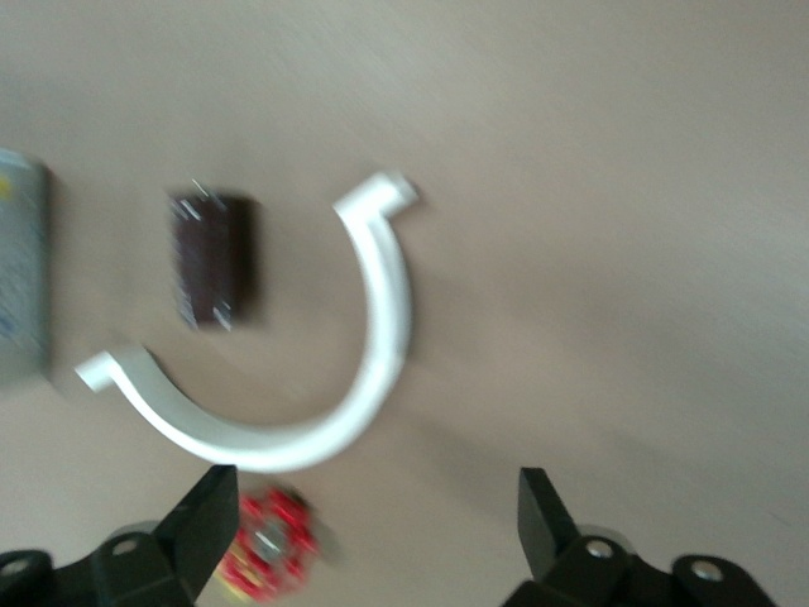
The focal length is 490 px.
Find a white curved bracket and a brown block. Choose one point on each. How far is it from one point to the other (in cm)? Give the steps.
White curved bracket: at (376, 382), depth ≈ 21.5 cm
Brown block: at (211, 256), depth ≈ 21.9 cm
Offset in the image plane ≈ 9.3 cm
Depth offset = 21.9 − 21.5 = 0.4 cm
Distance = √(offset in the image plane² + depth offset²) = √(9.3² + 0.4²) = 9.3 cm
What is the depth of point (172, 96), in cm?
22.6
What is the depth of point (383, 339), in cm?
20.7
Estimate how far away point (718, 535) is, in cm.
22.1
